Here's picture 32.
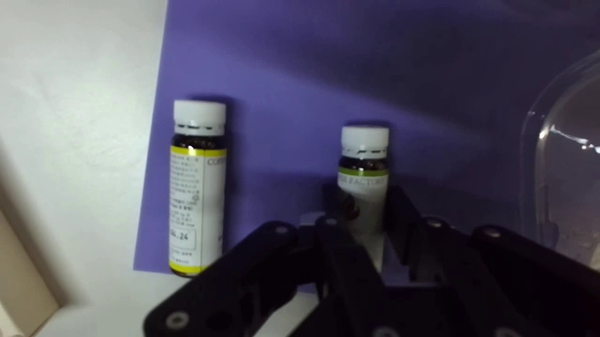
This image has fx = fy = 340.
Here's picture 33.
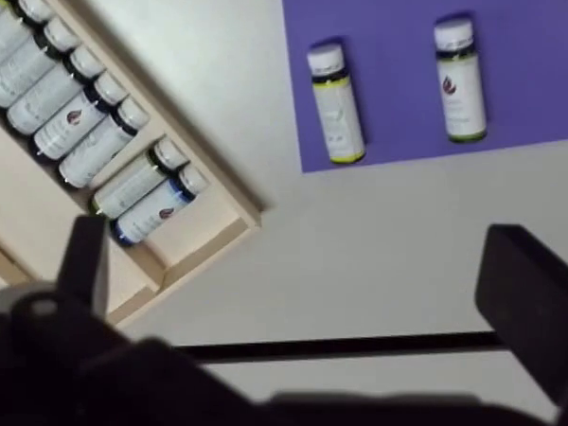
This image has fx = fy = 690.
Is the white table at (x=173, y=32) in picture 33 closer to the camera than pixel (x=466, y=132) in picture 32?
No.
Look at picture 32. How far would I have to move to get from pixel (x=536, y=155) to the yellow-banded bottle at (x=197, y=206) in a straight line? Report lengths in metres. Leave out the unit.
0.180
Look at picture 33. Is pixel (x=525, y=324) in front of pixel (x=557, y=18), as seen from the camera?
Yes.
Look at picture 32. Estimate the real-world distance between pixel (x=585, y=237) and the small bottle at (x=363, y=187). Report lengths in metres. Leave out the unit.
0.151
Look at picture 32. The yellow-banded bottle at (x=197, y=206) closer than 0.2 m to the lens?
Yes.
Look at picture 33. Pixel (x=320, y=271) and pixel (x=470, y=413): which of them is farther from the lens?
pixel (x=320, y=271)
